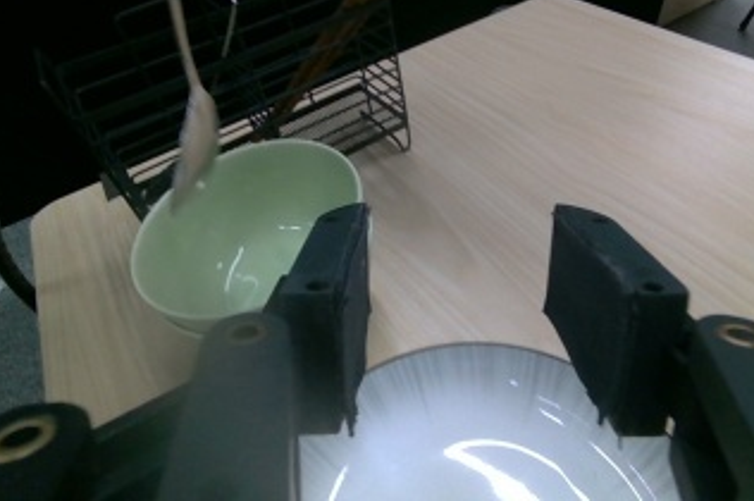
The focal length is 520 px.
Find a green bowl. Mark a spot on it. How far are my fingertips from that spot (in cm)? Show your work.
Where the fingertips would meet: pixel (454, 243), depth ≈ 11.2 cm
Green bowl: pixel (215, 249), depth ≈ 31.1 cm
Forward = object depth - fingertip depth = 31.1 - 11.2 = 19.9 cm
Right of the fingertips ≈ -12.8 cm
Down from the fingertips ≈ 1.6 cm
Total distance = sqrt(forward^2 + right^2 + down^2) = sqrt(19.9^2 + (-12.8)^2 + 1.6^2) = 23.7 cm
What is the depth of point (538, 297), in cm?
30.8
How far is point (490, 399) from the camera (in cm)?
24.4
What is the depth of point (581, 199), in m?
0.362
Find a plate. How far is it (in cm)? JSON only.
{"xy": [480, 430], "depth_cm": 23.9}
